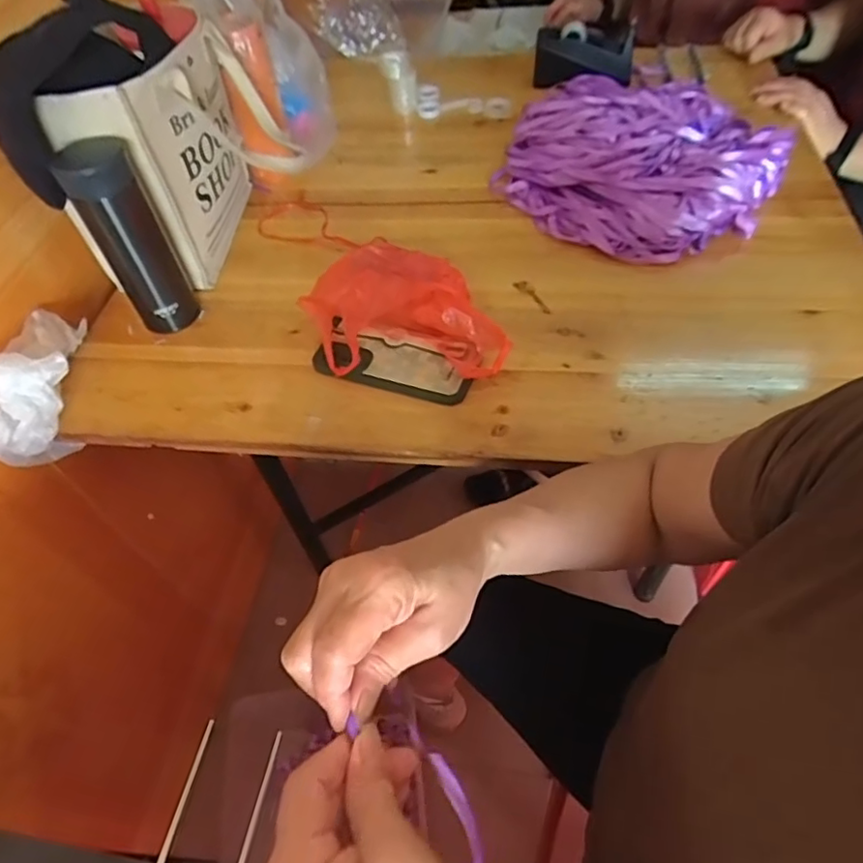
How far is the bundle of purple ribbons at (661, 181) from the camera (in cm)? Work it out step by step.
Opposite edges: (493, 175), (784, 175)
Actual size ≈ 36.3 cm
Size in pixels = 784 − 493 = 291 px
Focal length ≈ 590 px
Depth = focal length × actual size / size in pixels = 590 × 36.3 / 291 = 73.6 cm
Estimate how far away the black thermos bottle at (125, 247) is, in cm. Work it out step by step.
Opposite edges: (80, 140), (176, 332)
Actual size ≈ 22.2 cm
Size in pixels = √((176 − 80)² + (332 − 140)²) = 215 px
Depth = focal length × actual size / size in pixels = 590 × 22.2 / 215 = 60.9 cm
